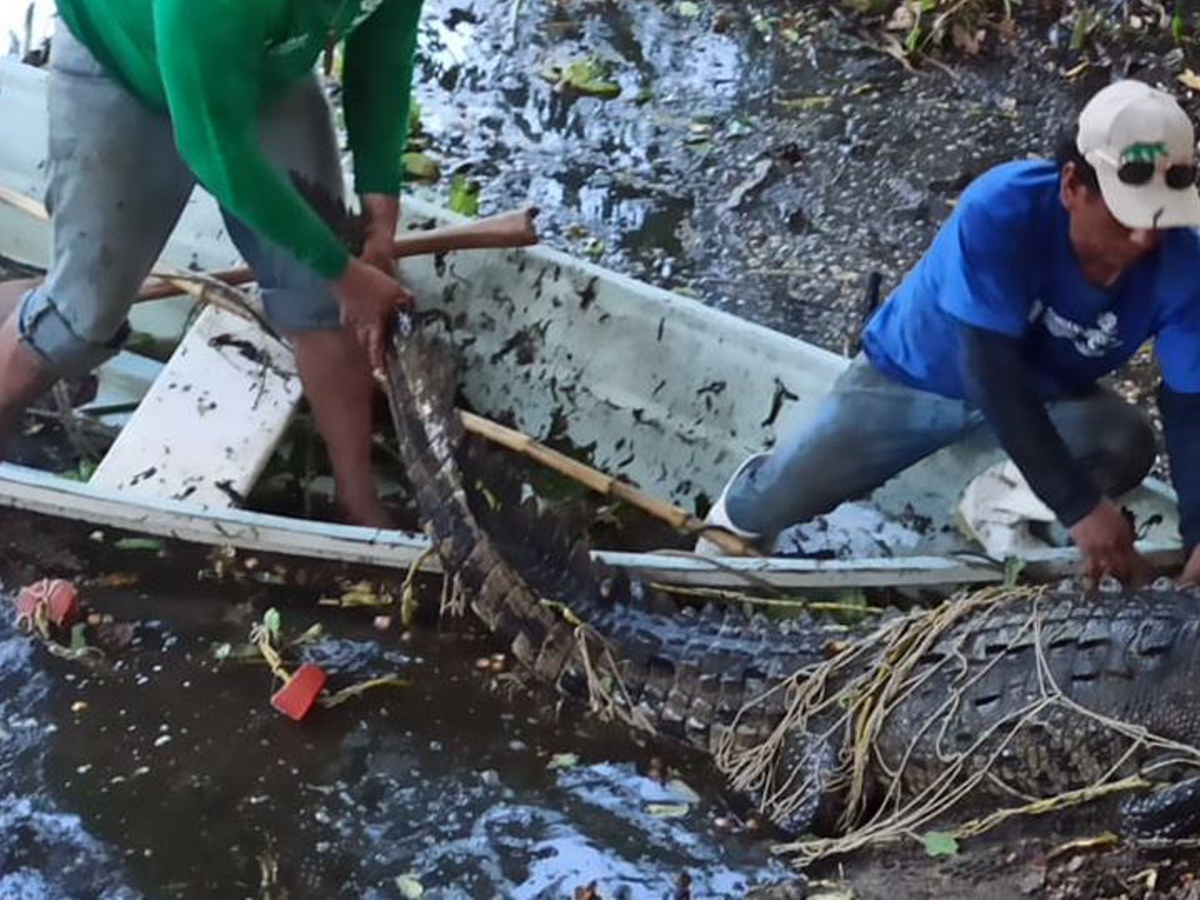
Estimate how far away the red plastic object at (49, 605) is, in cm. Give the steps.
Endpoints: (14, 602), (76, 602)
Real span ≈ 13.7 cm
Apparent span = 76 − 14 = 62 px
Focal length ≈ 1680 px
Depth = focal length × real span ÷ apparent span = 1680 × 13.7 ÷ 62 = 371.2 cm
